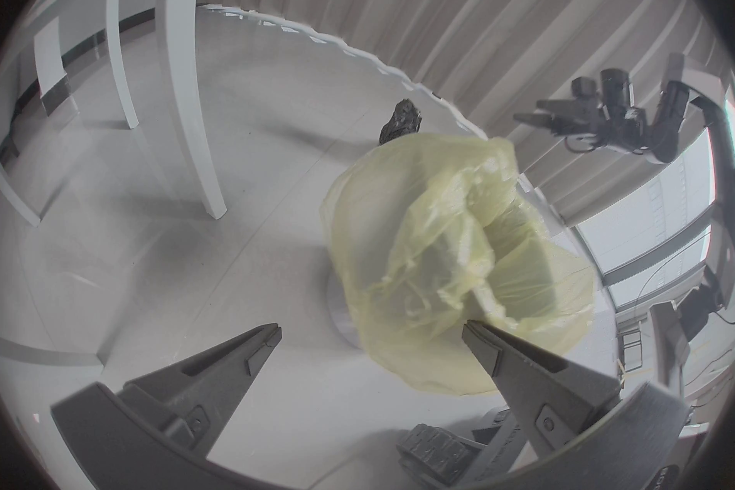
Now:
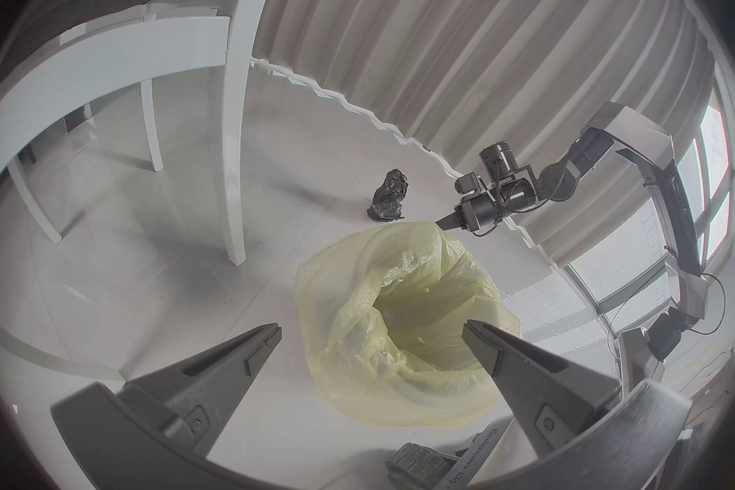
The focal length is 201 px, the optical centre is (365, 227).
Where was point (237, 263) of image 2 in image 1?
[217, 215]
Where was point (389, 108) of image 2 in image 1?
[393, 51]
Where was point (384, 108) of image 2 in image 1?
[388, 51]
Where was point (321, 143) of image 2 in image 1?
[318, 85]
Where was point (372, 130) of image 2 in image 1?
[375, 74]
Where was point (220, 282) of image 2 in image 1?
[201, 238]
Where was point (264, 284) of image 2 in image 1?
[252, 237]
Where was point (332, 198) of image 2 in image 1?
[332, 140]
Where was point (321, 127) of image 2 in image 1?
[318, 69]
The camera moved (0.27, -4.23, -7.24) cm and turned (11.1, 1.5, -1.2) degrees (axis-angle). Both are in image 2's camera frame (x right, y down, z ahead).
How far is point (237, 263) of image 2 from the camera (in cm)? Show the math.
In image 1: (217, 215)
Lens distortion: too large to triangulate
Depth by eye ≈ 35.7 cm
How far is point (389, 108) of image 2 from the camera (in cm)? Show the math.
In image 1: (393, 51)
Lens distortion: too large to triangulate
Depth by eye ≈ 108.5 cm
